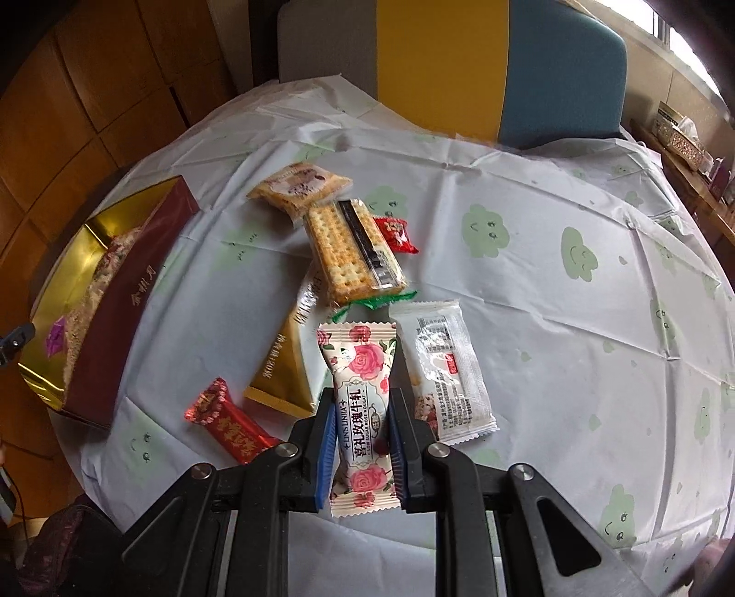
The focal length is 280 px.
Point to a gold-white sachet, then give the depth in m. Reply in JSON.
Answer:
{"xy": [285, 368], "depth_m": 0.161}

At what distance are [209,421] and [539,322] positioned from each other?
229 millimetres

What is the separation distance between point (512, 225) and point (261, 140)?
362 mm

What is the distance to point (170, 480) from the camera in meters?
0.135

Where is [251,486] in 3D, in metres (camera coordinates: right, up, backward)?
(-0.029, -0.044, -0.061)

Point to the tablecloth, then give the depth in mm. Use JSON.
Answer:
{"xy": [551, 276], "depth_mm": 192}

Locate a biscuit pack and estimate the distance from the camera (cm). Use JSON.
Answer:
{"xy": [299, 184], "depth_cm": 23.0}

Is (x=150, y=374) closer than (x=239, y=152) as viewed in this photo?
Yes

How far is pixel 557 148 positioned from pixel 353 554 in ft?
2.918

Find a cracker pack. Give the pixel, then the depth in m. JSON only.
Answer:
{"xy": [354, 253], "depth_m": 0.182}

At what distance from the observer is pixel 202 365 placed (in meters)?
0.177

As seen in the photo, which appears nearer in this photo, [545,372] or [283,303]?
[545,372]

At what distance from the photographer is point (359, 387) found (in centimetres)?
10.3

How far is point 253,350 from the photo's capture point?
181 millimetres

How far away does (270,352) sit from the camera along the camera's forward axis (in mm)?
165

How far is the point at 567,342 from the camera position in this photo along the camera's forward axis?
164mm

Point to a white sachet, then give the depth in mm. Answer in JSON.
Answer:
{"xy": [446, 368], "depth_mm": 155}

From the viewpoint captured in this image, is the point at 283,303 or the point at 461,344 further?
the point at 283,303

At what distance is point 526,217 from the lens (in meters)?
0.223

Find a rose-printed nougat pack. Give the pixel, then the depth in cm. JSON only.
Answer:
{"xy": [361, 381], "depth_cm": 10.4}

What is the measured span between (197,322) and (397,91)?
82.9 cm

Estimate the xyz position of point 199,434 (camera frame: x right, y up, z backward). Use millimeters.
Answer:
(-106, -75, -152)

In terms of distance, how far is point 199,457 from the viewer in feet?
0.475
